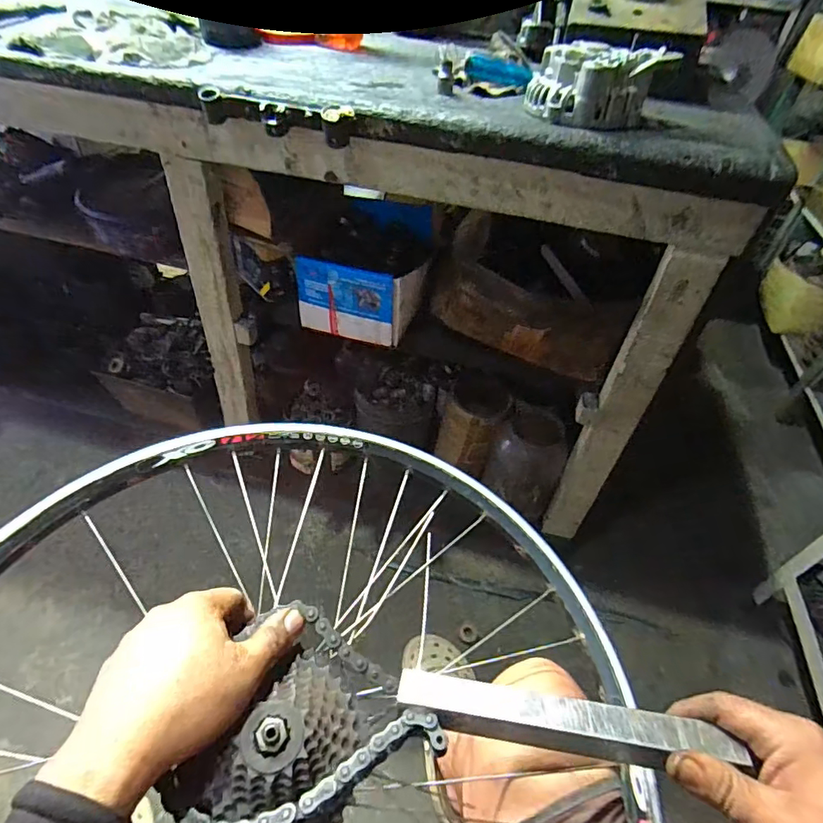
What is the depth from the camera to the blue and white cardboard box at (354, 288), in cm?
97.1
